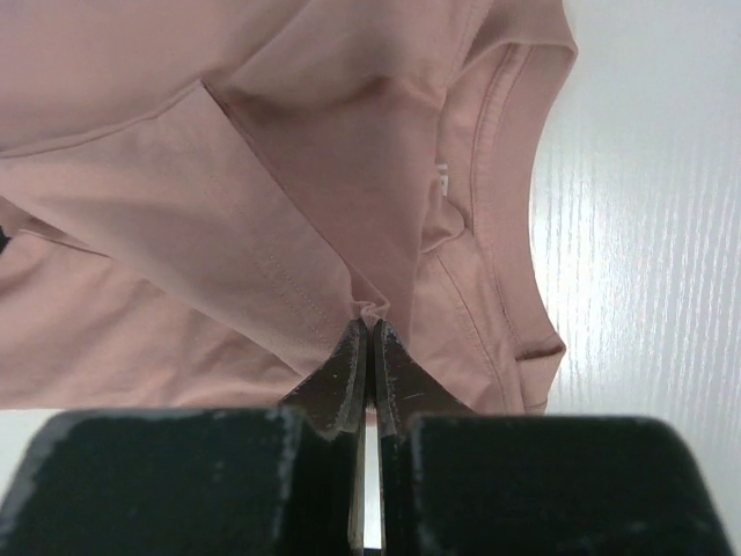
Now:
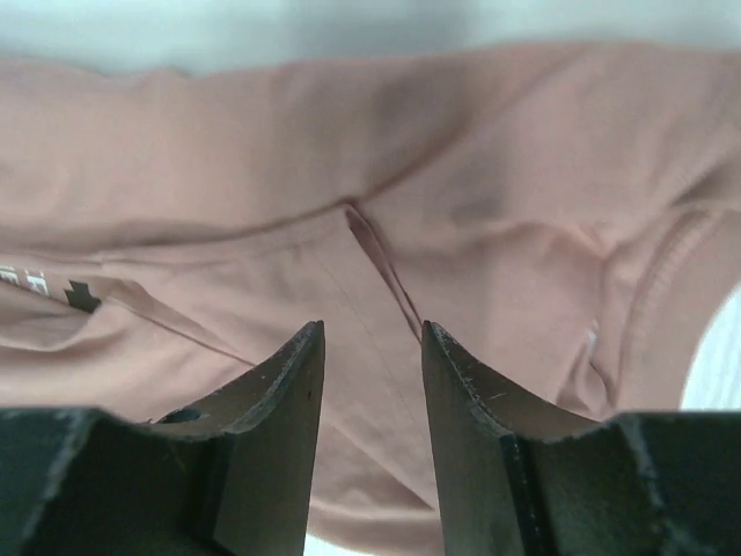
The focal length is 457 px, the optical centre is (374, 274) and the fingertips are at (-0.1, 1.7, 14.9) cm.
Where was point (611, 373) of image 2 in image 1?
[466, 205]
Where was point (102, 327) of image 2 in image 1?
[17, 261]
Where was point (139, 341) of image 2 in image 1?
[55, 269]
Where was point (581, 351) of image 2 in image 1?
[435, 188]
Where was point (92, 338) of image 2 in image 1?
[6, 277]
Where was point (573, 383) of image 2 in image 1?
[434, 216]
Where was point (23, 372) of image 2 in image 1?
out of view
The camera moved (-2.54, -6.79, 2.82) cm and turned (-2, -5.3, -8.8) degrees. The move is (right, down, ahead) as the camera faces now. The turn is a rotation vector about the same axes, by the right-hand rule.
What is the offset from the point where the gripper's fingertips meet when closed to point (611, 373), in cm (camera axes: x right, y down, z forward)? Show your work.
In image 1: (466, 205)
Lens distortion: small
Without the rotation = (466, 205) rotated by (2, 5.3, 8.8) degrees = (523, 205)
Parallax in y = 205 − 373 = -168 px
Pixels from centre = 205 − 274 = -69 px
Depth = (focal length × move down − pixels from centre × move ahead) ÷ parallax = (457 × (-6.79) − (-69) × 2.82) ÷ (-168) = (-3103.03 − (-194.58)) ÷ (-168) = -2908.45 ÷ (-168) = 17.3 cm
Right of the camera = (x − centre x) × depth ÷ focal length = (611 − 374) × 17.3 ÷ 457 = 9.0 cm
Down from the camera = (y − centre y) × depth ÷ focal length = (373 − 274) × 17.3 ÷ 457 = 3.7 cm
Offset = (right, down, depth) − fingertips = (9.0, 3.7, 17.3) − (-0.1, 1.7, 14.9) = (9.1, 2.0, 2.4) cm
Between the fingers? no
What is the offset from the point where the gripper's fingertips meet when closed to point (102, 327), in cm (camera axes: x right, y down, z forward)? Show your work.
In image 1: (17, 261)
Lens distortion: small
Without the rotation = (17, 261) rotated by (2, 5.3, 8.8) degrees = (86, 198)
Parallax in y = 198 − 327 = -129 px
Pixels from centre = 198 − 274 = -76 px
Depth = (focal length × move down − pixels from centre × move ahead) ÷ parallax = (457 × (-6.79) − (-76) × 2.82) ÷ (-129) = (-3103.03 − (-214.32)) ÷ (-129) = -2888.71 ÷ (-129) = 22.4 cm
Right of the camera = (x − centre x) × depth ÷ focal length = (102 − 374) × 22.4 ÷ 457 = -13.3 cm
Down from the camera = (y − centre y) × depth ÷ focal length = (327 − 274) × 22.4 ÷ 457 = 2.6 cm
Offset = (right, down, depth) − fingertips = (-13.3, 2.6, 22.4) − (-0.1, 1.7, 14.9) = (-13.2, 0.9, 7.5) cm
Between the fingers? no
